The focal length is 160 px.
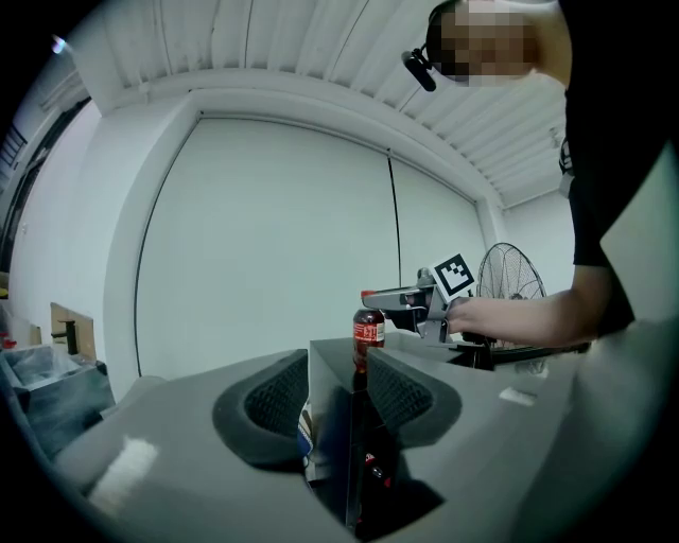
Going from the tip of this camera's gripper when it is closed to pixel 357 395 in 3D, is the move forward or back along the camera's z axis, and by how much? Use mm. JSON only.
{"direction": "forward", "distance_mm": 100}

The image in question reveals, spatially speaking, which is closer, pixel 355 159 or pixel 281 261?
pixel 281 261

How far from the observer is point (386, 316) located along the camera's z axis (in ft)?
1.018

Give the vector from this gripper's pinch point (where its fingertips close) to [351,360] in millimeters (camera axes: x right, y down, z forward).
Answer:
(19, 158, 237)

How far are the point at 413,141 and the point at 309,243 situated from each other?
1.503 m

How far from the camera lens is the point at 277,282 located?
0.862 meters

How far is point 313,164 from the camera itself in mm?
1054

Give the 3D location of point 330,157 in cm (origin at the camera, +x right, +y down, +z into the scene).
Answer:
(-7.6, -90.0, 112.0)

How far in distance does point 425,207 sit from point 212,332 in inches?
78.21

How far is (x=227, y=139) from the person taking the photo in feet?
2.732

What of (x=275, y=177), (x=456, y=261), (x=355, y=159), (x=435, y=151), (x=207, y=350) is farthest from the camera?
(x=435, y=151)

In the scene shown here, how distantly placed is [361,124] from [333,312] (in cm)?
156.4

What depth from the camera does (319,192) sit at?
103.9 centimetres

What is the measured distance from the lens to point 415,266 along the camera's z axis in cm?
127.4

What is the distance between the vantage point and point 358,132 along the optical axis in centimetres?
118.9

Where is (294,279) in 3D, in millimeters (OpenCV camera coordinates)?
(-262, 52, 899)

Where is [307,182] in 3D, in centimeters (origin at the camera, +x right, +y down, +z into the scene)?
(-22.7, -60.5, 101.4)

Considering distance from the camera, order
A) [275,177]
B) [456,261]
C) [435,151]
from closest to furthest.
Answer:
[456,261], [275,177], [435,151]

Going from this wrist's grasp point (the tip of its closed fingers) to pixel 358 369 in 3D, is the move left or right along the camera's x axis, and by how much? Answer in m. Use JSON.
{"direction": "right", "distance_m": 0.028}

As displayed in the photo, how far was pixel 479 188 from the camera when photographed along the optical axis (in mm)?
1785

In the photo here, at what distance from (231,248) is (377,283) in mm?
942

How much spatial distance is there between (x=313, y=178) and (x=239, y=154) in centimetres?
56.3

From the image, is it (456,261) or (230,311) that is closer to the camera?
(456,261)

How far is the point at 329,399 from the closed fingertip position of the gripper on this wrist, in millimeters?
294

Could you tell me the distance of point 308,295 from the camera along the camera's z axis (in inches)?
36.07

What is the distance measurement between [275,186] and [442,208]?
5.695 feet
